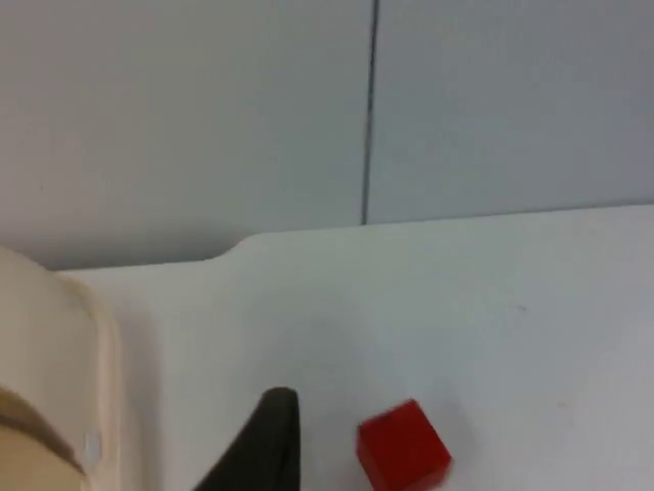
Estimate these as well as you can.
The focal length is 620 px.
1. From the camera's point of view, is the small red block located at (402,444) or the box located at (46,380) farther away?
the small red block
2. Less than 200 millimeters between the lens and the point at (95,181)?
no
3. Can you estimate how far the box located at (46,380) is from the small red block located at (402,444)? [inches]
~9.3 inches
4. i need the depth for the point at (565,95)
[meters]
~0.519 meters
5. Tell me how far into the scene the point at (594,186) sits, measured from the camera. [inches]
~24.6 inches
